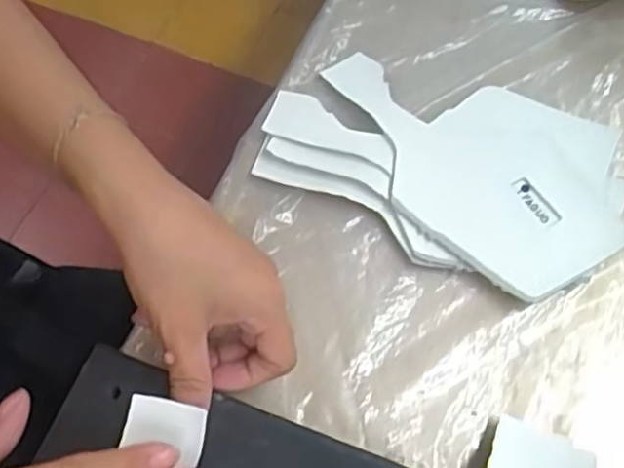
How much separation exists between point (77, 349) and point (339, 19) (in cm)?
28.1

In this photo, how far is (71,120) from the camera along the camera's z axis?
312mm

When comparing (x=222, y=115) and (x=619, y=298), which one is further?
(x=222, y=115)

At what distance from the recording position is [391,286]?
0.380m

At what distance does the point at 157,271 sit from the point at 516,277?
19.8 cm

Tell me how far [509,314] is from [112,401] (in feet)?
0.713

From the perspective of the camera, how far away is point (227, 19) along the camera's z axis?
1.439 metres

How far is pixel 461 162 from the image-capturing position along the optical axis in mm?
403

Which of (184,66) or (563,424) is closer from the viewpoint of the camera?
(563,424)

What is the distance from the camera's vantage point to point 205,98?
4.593 ft

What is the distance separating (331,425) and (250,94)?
1102 mm

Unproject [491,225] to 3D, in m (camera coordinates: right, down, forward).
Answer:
(0.106, -0.005, 0.387)

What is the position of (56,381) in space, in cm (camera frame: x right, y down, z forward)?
(-14.5, 8.4, 38.2)

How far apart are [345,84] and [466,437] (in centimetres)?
23.5

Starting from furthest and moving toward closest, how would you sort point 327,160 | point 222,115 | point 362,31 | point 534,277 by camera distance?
point 222,115 > point 362,31 > point 327,160 > point 534,277

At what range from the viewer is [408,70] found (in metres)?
0.448

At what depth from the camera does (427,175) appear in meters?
0.401

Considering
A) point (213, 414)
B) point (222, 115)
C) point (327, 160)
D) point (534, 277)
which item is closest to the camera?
point (213, 414)

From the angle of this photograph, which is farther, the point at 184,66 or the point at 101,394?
the point at 184,66

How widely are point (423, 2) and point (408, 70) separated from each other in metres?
0.068

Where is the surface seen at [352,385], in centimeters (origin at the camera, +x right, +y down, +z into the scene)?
(2.2, 8.1, 35.5)

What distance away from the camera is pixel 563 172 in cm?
39.6

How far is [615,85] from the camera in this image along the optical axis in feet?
1.462
